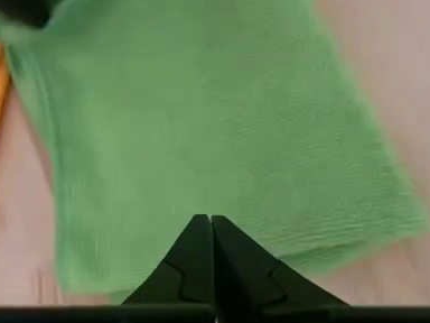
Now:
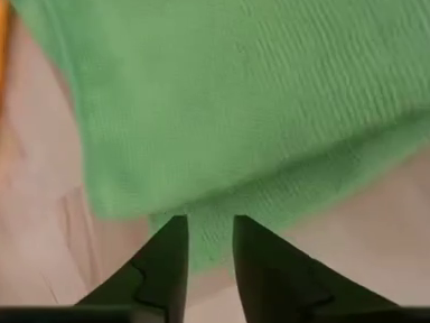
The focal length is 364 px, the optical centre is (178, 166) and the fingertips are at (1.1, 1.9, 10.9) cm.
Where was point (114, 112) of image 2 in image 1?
[89, 200]
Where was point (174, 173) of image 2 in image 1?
[138, 260]
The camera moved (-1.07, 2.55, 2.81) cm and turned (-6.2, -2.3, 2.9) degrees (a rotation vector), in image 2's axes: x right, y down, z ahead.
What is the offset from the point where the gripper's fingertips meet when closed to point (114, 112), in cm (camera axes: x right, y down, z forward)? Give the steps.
Match in image 1: (89, 200)
Lens distortion: small
Without the rotation = (89, 200) rotated by (6.2, 2.3, -2.9) degrees = (106, 164)
Parallax in y = 164 - 112 = 52 px
Pixels from centre = 164 - 166 = -2 px
Depth = (focal length * move down - pixels from centre * move ahead) / parallax = (364 * 2.55 - (-2) * 2.81) / 52 = (928.2 - (-5.62)) / 52 = 933.82 / 52 = 18.0 cm
Right of the camera = (x - centre x) * depth / focal length = (114 - 178) * 18.0 / 364 = -3.2 cm
Down from the camera = (y - centre y) * depth / focal length = (112 - 166) * 18.0 / 364 = -2.7 cm
From the fingertips = (right, down, depth) - fingertips = (-3.2, -2.7, 18.0) - (1.1, 1.9, 10.9) = (-4.3, -4.6, 7.1) cm
Between the fingers? no
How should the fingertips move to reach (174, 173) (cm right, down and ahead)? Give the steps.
Match in image 1: (138, 260)
Lens distortion: small
Without the rotation = (138, 260) rotated by (6.2, 2.3, -2.9) degrees = (157, 220)
Parallax in y = 220 - 173 = 47 px
Pixels from centre = 220 - 166 = 54 px
Depth = (focal length * move down - pixels from centre * move ahead) / parallax = (364 * 2.55 - 54 * 2.81) / 47 = (928.2 - 151.74) / 47 = 776.46 / 47 = 16.5 cm
Right of the camera = (x - centre x) * depth / focal length = (174 - 178) * 16.5 / 364 = -0.2 cm
Down from the camera = (y - centre y) * depth / focal length = (173 - 166) * 16.5 / 364 = 0.3 cm
From the fingertips = (right, down, depth) - fingertips = (-0.2, 0.3, 16.5) - (1.1, 1.9, 10.9) = (-1.3, -1.6, 5.6) cm
Between the fingers? no
